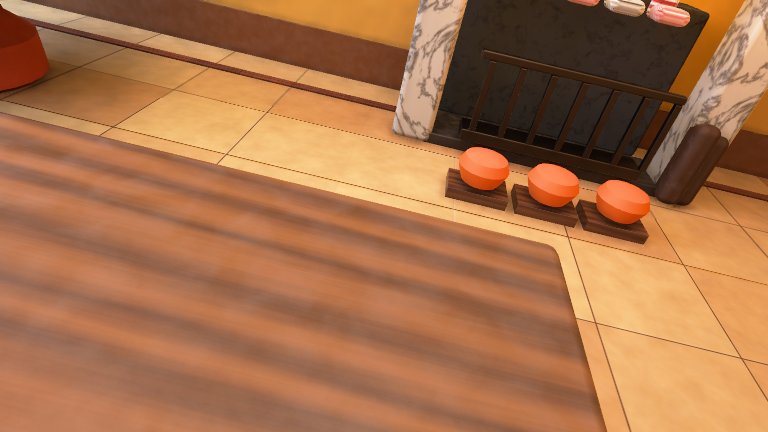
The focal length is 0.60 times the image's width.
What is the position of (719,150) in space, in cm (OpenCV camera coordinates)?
(154.0, -30.1, 215.6)

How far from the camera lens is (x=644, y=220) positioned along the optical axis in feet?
7.083

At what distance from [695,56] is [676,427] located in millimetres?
2242

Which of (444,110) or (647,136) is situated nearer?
(444,110)

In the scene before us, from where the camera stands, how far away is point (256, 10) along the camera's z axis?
9.304 ft

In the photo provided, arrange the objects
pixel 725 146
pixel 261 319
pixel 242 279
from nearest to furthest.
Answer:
pixel 261 319, pixel 242 279, pixel 725 146

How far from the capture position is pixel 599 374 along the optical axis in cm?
133.8

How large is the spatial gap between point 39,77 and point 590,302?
248.8cm

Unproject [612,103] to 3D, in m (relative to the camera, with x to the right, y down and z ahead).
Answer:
(1.022, -0.503, 2.099)

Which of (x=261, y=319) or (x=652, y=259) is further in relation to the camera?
(x=652, y=259)

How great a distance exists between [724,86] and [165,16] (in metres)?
3.038

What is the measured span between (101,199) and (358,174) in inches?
62.54

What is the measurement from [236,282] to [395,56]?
2.675m

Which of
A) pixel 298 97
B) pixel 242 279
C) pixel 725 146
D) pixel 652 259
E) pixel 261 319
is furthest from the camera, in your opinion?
pixel 298 97

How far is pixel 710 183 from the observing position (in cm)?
265.3

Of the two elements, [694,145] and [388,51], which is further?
[388,51]

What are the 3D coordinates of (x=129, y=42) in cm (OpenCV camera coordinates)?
(-146.8, -100.1, 270.8)

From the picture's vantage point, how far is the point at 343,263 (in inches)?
16.50

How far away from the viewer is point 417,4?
269.2cm

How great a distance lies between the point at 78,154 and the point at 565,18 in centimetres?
239.3

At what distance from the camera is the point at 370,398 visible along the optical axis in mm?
314

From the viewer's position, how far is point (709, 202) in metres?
2.465

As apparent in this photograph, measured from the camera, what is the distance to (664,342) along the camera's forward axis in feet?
4.927
